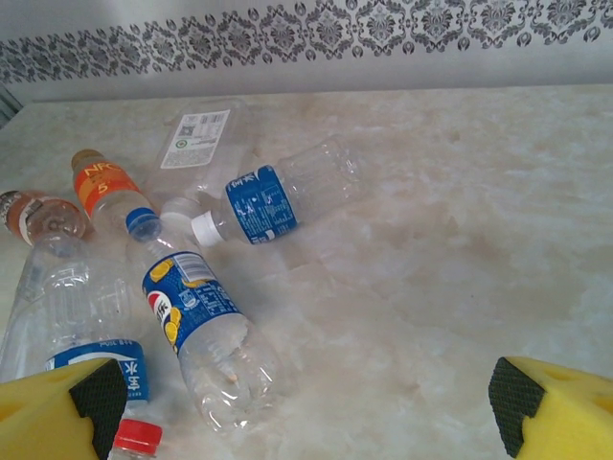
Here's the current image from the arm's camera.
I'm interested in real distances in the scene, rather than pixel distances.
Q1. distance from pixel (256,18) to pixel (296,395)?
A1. 0.419 metres

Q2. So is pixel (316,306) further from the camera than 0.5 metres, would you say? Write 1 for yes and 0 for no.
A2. 0

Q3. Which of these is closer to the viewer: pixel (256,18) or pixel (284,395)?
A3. pixel (284,395)

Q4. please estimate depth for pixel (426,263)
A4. 0.316 metres

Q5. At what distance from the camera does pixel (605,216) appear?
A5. 0.303 metres

